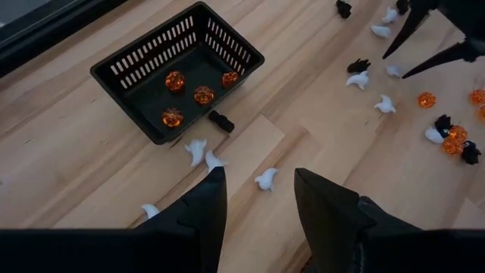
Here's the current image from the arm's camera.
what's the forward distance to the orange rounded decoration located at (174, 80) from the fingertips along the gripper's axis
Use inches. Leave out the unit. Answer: 8.4
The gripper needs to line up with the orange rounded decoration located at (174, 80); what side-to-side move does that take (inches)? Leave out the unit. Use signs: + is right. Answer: -3.8
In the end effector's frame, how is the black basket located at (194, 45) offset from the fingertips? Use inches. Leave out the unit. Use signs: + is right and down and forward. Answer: -3.1, -2.4, 10.3
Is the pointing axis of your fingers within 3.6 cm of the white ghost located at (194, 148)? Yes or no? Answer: No.
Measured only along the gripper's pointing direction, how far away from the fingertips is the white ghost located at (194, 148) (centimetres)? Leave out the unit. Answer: 16.9
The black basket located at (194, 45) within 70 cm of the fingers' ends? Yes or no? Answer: Yes.
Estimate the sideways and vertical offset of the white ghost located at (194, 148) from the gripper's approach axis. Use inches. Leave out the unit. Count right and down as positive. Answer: -2.7, 2.1
